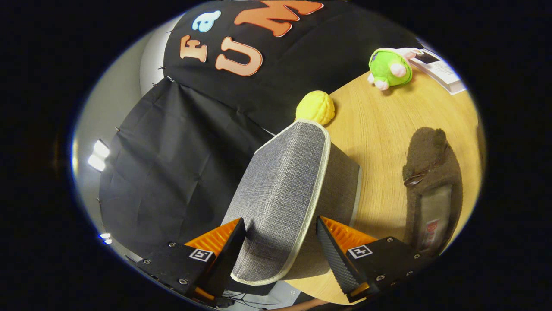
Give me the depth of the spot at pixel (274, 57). 517 mm
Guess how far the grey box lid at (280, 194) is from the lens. 133 mm
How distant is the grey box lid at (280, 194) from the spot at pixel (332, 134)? 371 mm
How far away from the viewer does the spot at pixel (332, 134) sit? 433 mm
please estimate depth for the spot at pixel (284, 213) 126 mm
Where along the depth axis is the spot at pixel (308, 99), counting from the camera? 454 mm
